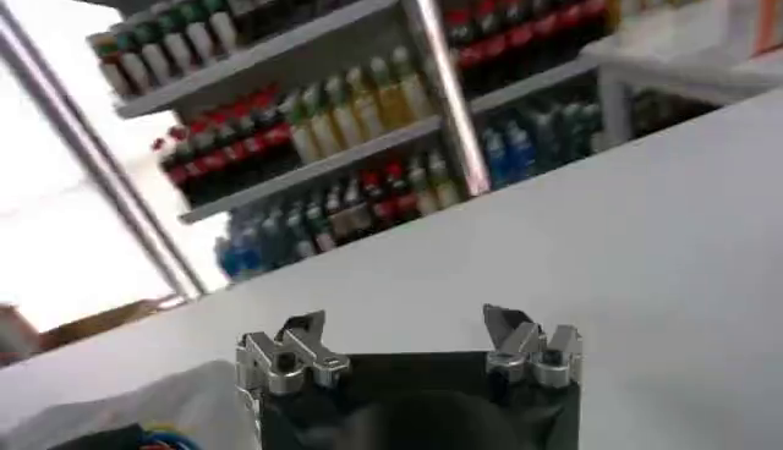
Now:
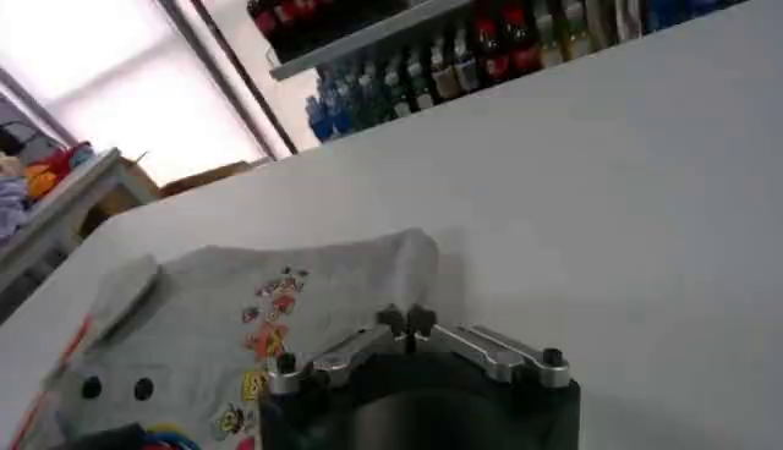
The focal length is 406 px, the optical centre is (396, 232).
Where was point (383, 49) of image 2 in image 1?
[287, 196]
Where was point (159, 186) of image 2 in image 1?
[39, 332]
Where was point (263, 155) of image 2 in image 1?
[171, 293]
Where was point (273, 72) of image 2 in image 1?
[183, 217]
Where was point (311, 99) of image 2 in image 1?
[219, 239]
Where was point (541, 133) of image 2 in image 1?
[369, 283]
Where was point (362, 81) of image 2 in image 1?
[268, 223]
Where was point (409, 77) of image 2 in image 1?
[308, 219]
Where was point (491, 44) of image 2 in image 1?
[378, 191]
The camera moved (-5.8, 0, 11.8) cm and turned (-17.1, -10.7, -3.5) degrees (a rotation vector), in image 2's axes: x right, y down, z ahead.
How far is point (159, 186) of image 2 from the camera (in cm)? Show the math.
Match in image 1: (39, 332)
Lens distortion: small
With the camera's turn undone = (39, 332) rotated by (17.1, 10.7, 3.5) degrees = (159, 187)
Shift in y = 187 - 186 = 1 px, too small to triangulate
Depth ≈ 259.8 cm
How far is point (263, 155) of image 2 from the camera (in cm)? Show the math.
Match in image 1: (171, 293)
Lens distortion: small
With the camera's turn undone = (171, 293) rotated by (17.1, 10.7, 3.5) degrees = (262, 160)
Shift in y = 160 - 155 = 5 px, too small to triangulate
Depth ≈ 233.0 cm
